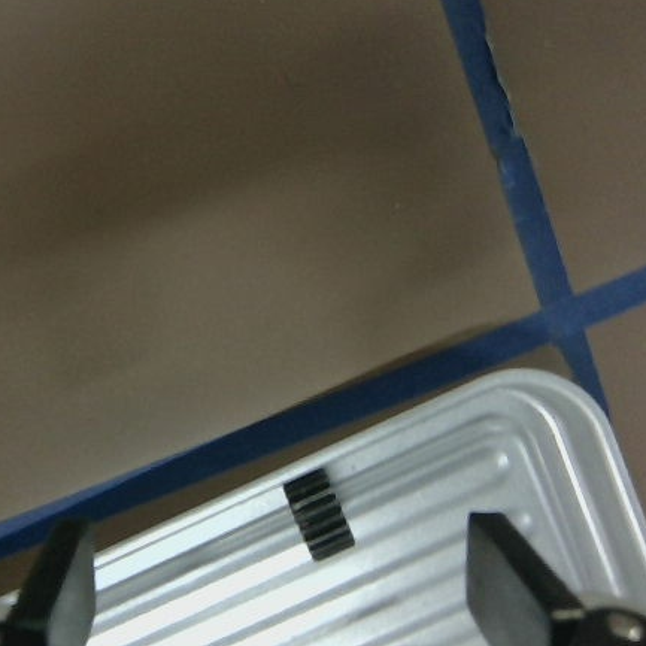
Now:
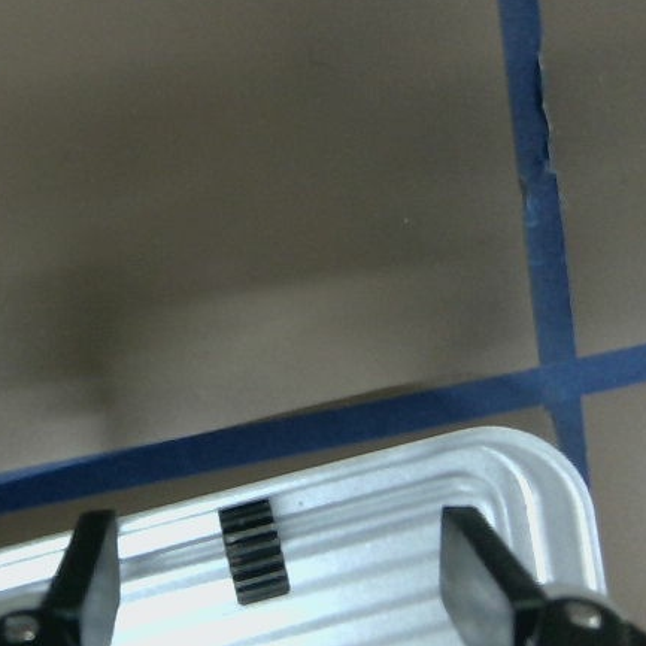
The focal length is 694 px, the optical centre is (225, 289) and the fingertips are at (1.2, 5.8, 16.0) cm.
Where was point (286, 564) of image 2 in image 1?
[348, 521]
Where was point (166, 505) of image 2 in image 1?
[236, 488]
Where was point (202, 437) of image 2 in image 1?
[257, 425]
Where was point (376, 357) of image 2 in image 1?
[394, 328]
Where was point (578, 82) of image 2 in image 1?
[525, 50]
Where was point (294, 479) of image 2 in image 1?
[342, 447]
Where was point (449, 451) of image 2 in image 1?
[475, 398]
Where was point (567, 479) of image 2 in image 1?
[583, 406]
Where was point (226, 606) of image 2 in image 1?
[302, 566]
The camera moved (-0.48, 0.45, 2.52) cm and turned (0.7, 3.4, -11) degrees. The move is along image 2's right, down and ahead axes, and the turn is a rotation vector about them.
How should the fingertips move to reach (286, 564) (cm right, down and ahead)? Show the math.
In image 1: (348, 521)
Lens distortion: small
With the camera's turn undone = (348, 521) rotated by (-0.7, -3.4, 11) degrees = (260, 544)
Parallax in x = 260 - 286 = -26 px
Pixels from centre = 260 - 225 = 35 px
Depth = (focal length * move right - pixels from centre * move ahead) / parallax = (694 * (-0.48) - 35 * 2.52) / (-26) = (-333.12 - 88.2) / (-26) = -421.32 / (-26) = 16.2 cm
Right of the camera = (x - centre x) * depth / focal length = (286 - 225) * 16.2 / 694 = 1.4 cm
Down from the camera = (y - centre y) * depth / focal length = (564 - 289) * 16.2 / 694 = 6.4 cm
From the fingertips = (right, down, depth) - fingertips = (1.4, 6.4, 16.2) - (1.2, 5.8, 16.0) = (0.2, 0.6, 0.2) cm
Would the fingertips close on that exact spot? yes
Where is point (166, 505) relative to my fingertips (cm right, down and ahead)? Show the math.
In image 1: (236, 488)
Lens distortion: small, but the point shifts too little to triangulate reliably
Depth ~ 15.8 cm
Right of the camera = (x - centre x) * depth / focal length = (166 - 225) * 15.8 / 694 = -1.3 cm
Down from the camera = (y - centre y) * depth / focal length = (505 - 289) * 15.8 / 694 = 4.9 cm
From the fingertips = (right, down, depth) - fingertips = (-1.3, 4.9, 15.8) - (1.2, 5.8, 16.0) = (-2.5, -0.9, -0.2) cm
Would the fingertips close on that exact spot? maybe
